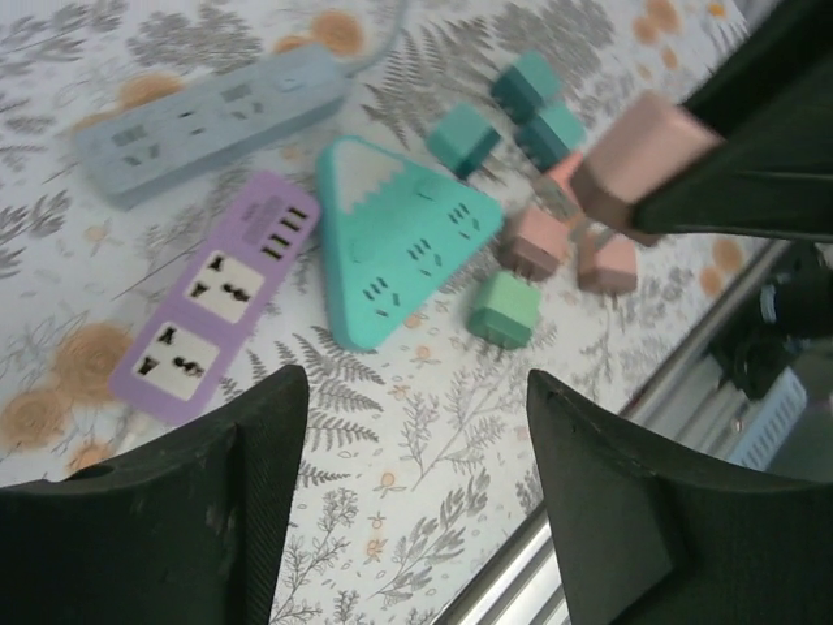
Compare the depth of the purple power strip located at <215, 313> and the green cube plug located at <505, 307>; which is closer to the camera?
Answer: The purple power strip
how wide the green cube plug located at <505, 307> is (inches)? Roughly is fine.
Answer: 2 inches
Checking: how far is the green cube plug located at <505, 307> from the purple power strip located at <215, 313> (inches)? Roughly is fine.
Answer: 8 inches
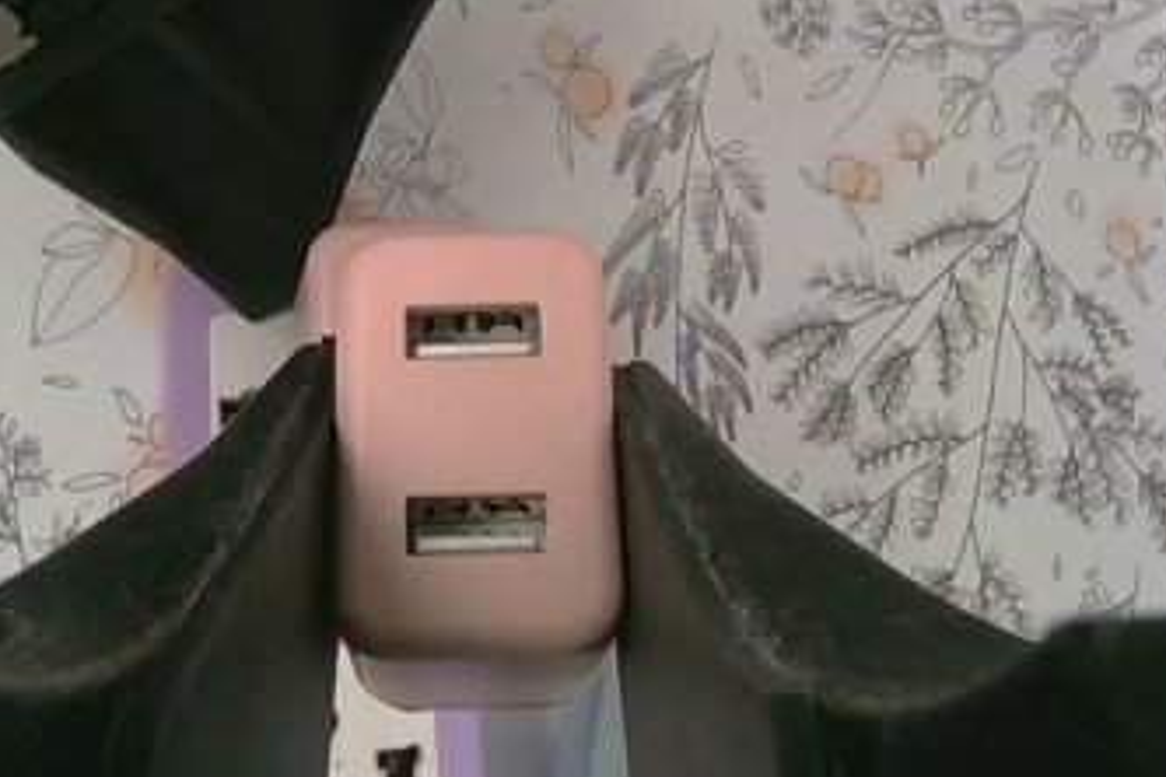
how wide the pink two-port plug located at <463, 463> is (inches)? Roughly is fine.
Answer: 1 inch
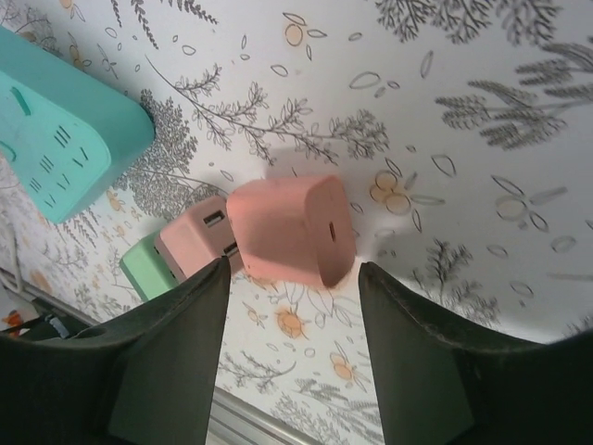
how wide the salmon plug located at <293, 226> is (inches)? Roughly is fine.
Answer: 2 inches
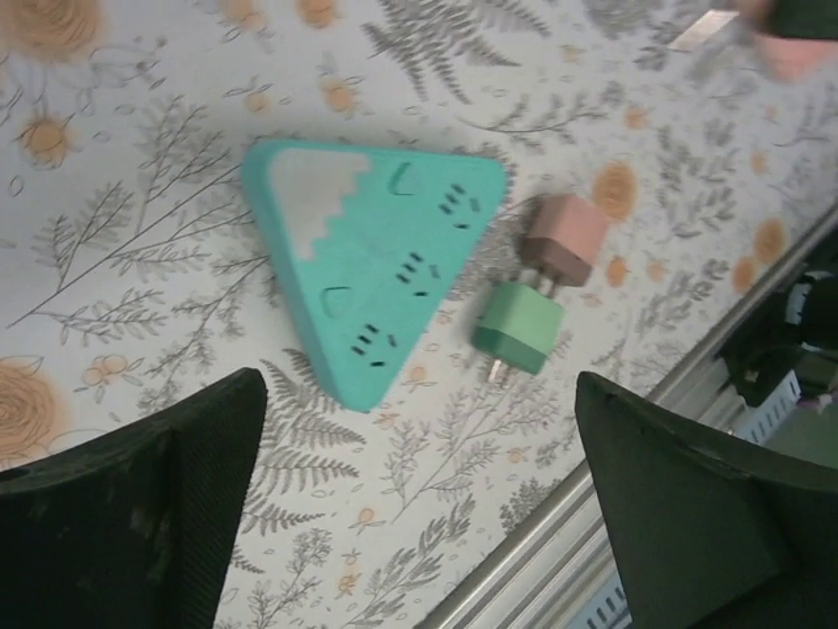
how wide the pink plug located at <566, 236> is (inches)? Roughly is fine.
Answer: 2 inches
